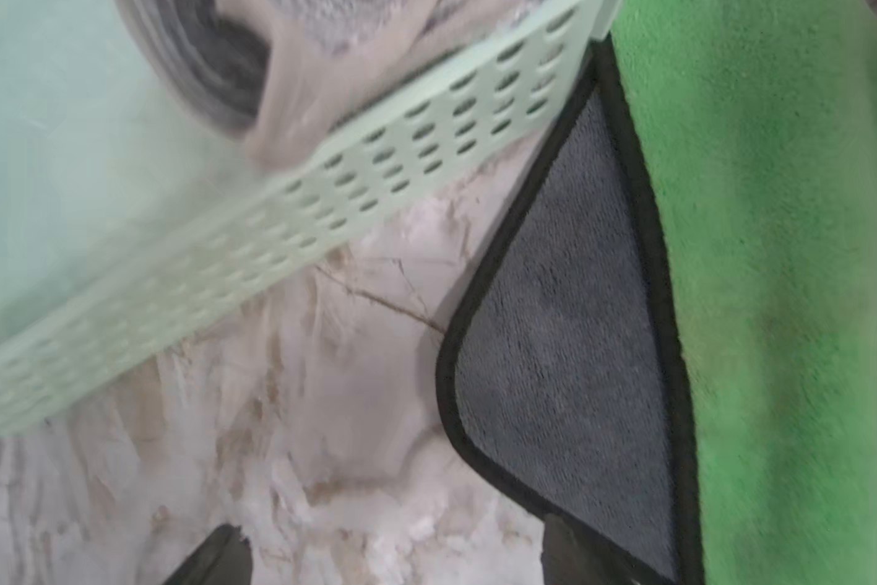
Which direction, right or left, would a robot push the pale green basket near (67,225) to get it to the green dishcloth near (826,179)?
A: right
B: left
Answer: A: right
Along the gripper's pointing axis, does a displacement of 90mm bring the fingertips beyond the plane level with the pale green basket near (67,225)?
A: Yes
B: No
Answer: B: No
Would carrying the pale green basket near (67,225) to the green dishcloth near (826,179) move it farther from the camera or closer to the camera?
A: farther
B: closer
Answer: B: closer
